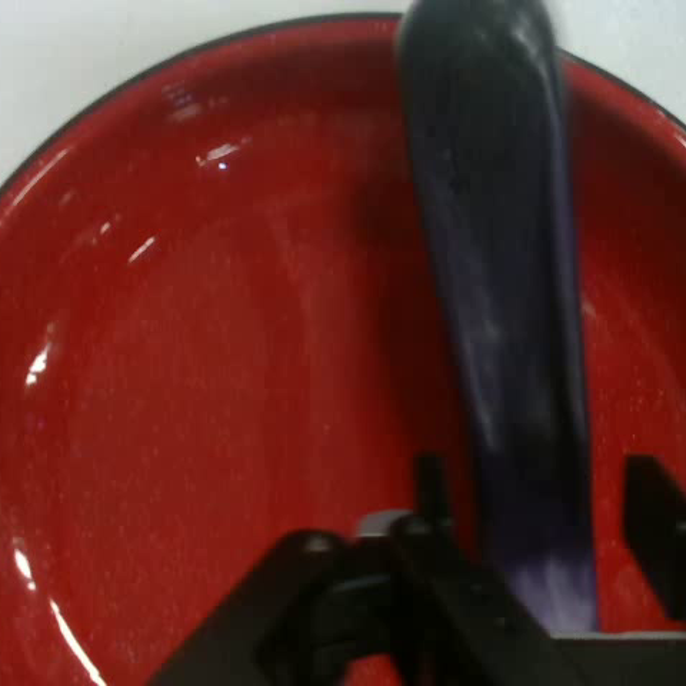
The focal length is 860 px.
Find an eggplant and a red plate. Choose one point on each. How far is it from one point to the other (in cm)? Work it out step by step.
Eggplant: at (498, 286), depth ~ 20.3 cm
Red plate: at (192, 372), depth ~ 25.9 cm
Offset in the image plane ~ 8.7 cm
Depth offset = 25.9 - 20.3 = 5.6 cm
Straight-line distance = sqrt(offset in the image plane**2 + depth offset**2) = sqrt(8.7**2 + 5.6**2) = 10.3 cm
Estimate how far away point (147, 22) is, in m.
0.283
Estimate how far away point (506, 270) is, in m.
0.202
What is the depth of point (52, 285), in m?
0.259
